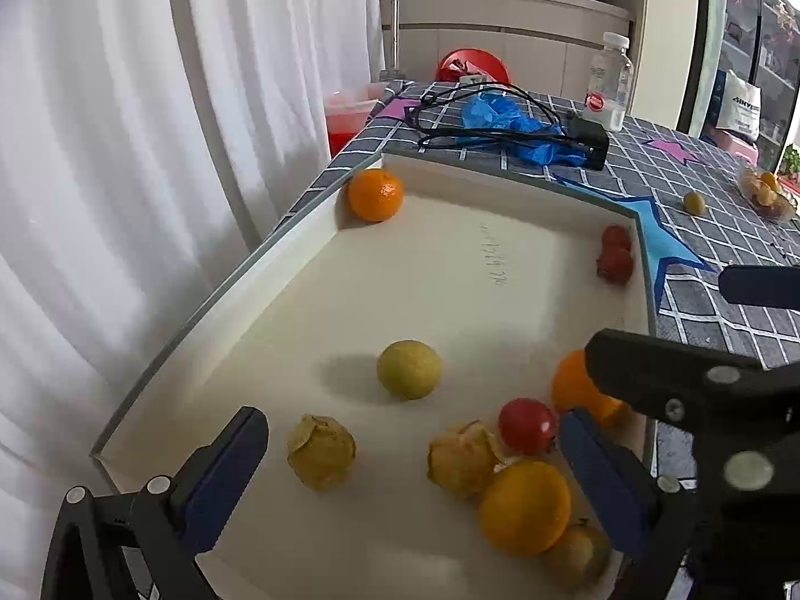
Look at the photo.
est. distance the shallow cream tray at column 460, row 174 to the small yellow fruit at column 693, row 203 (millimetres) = 255
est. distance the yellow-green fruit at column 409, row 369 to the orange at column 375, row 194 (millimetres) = 136
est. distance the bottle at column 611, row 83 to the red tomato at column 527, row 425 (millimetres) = 506
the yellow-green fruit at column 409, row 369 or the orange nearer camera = yellow-green fruit
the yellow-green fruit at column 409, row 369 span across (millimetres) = 27
